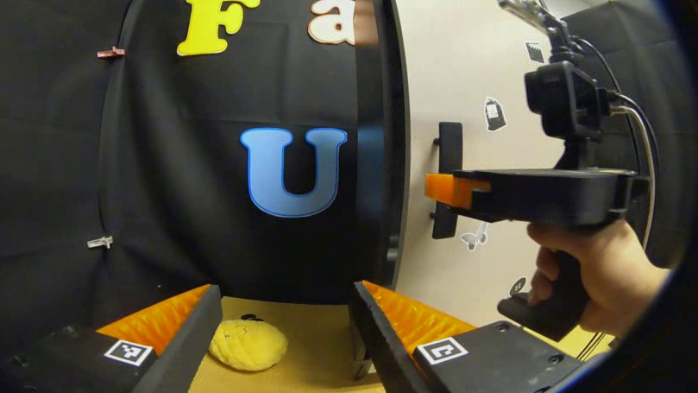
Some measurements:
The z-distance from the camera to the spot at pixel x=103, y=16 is 17.5 inches.
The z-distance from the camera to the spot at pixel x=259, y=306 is 32.6 inches.
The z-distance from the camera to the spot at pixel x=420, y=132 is 14.3 inches.
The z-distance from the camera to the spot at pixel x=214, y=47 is 27.0 inches.
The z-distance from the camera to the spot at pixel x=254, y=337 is 20.8 inches.
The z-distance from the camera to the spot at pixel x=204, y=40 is 26.4 inches.
